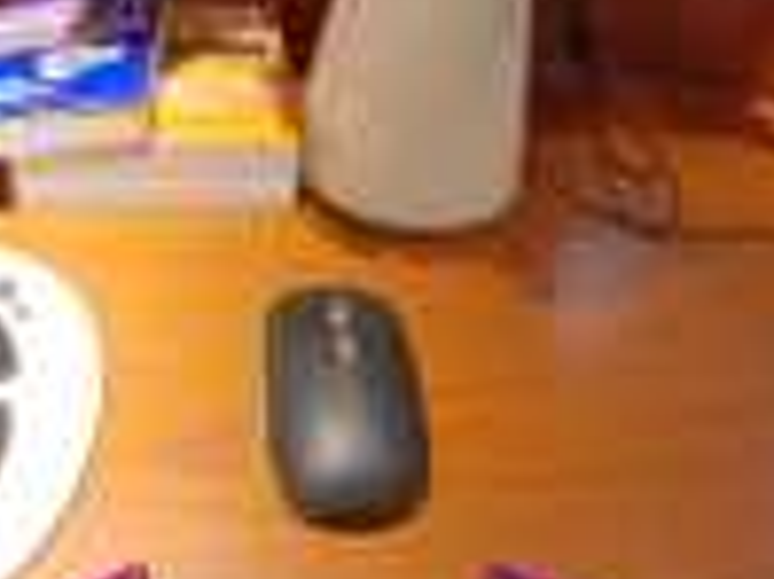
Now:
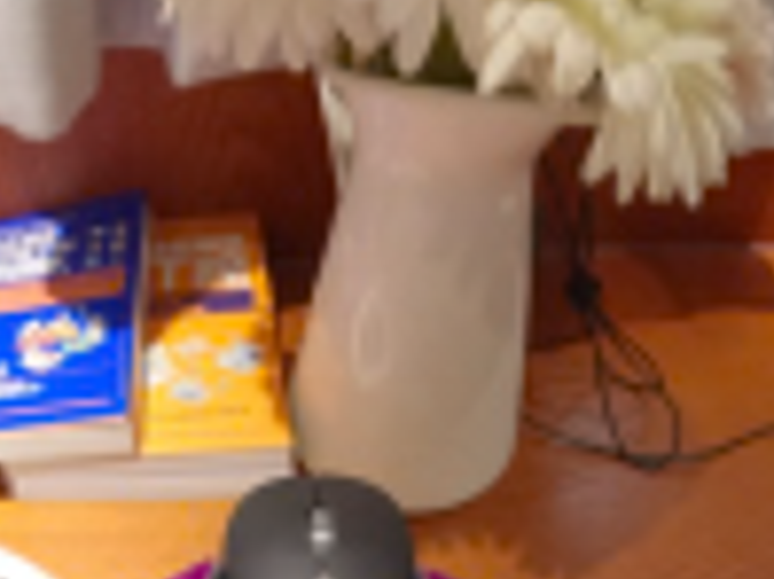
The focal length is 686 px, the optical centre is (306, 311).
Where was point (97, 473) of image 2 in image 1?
[105, 173]
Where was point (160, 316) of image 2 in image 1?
[176, 57]
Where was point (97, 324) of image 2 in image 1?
[118, 46]
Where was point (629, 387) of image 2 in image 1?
[630, 173]
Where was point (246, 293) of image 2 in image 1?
[260, 45]
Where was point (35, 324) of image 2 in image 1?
[56, 51]
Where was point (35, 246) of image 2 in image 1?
[59, 8]
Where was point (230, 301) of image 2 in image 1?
[244, 49]
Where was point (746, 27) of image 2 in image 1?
out of view
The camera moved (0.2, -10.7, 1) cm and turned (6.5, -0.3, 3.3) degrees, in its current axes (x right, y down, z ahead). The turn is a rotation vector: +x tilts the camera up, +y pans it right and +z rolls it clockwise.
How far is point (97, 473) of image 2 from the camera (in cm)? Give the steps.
In image 1: (105, 173)
Lens distortion: too large to triangulate
Depth ≈ 32.8 cm
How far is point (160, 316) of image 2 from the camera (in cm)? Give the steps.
In image 1: (176, 57)
Lens distortion: too large to triangulate
Depth ≈ 39.8 cm
